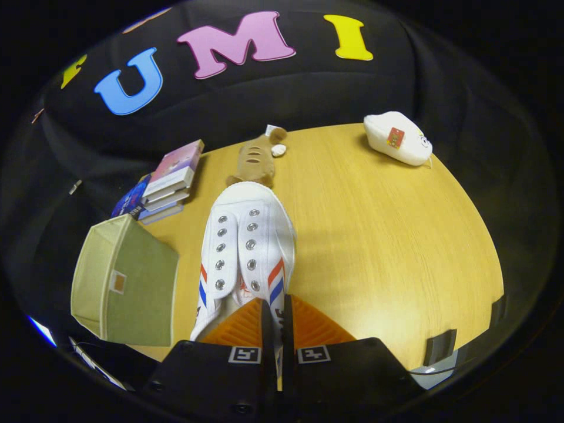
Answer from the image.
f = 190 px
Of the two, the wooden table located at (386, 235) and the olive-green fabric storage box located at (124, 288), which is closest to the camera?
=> The olive-green fabric storage box
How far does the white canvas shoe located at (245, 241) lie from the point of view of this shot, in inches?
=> 6.1in
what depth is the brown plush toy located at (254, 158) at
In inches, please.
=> 18.5in
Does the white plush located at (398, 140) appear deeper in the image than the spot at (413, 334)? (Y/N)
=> Y
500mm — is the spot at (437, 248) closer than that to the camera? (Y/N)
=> Y
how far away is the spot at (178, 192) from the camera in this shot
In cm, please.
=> 46.8cm
